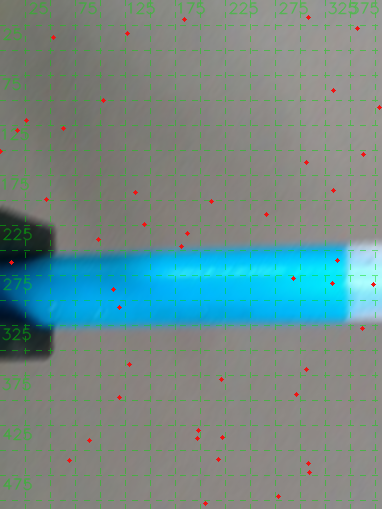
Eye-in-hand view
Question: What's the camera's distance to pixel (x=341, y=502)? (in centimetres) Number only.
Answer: 43.0

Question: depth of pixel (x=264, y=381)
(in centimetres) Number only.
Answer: 45.3

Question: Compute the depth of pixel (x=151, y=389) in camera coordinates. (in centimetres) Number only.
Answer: 48.9

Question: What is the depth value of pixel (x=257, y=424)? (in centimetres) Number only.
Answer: 45.5

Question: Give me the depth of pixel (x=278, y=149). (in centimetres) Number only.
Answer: 44.8

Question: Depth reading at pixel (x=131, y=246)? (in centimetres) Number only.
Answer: 49.5

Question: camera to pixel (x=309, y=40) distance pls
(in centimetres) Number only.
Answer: 43.9

